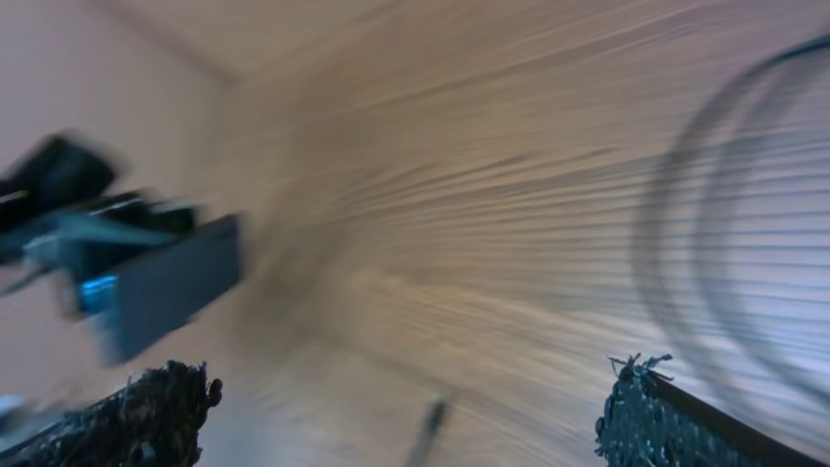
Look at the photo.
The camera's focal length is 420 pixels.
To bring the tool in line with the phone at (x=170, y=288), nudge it left.
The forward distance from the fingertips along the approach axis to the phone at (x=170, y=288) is 21.4 cm.
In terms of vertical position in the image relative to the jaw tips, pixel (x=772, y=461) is further down.
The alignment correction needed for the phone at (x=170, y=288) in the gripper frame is 19.5 cm left and 11.1 cm down.
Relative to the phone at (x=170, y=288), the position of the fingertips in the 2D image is lower.
